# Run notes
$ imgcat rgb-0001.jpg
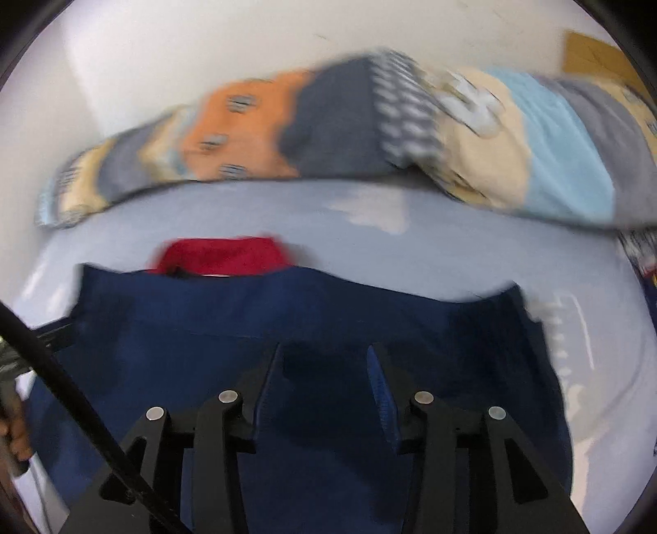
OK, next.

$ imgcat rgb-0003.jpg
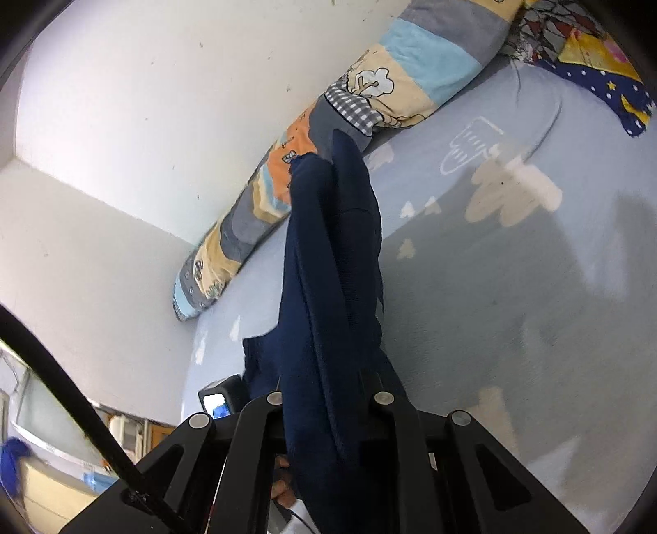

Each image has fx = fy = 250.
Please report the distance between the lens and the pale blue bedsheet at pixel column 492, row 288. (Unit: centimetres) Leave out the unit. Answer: 19.3
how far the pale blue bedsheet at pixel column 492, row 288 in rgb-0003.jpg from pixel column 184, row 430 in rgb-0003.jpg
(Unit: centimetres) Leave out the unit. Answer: 24.0
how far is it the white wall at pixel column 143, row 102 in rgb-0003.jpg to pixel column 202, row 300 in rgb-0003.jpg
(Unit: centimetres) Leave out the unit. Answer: 101.5
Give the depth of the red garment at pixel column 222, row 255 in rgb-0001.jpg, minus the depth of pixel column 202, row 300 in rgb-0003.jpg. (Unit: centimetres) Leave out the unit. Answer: -78.3
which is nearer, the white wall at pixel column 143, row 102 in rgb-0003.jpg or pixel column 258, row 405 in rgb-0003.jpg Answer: pixel column 258, row 405 in rgb-0003.jpg
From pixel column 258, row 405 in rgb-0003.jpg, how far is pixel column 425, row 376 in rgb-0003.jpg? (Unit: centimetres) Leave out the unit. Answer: 18.5
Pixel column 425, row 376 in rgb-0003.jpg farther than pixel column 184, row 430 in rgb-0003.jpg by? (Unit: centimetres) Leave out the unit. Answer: 15.2
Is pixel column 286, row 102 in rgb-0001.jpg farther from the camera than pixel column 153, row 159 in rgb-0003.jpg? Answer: Nope
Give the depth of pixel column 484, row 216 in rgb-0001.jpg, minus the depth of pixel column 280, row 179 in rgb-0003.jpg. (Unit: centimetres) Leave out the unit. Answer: -39.3
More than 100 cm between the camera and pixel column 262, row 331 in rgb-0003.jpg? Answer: Nope
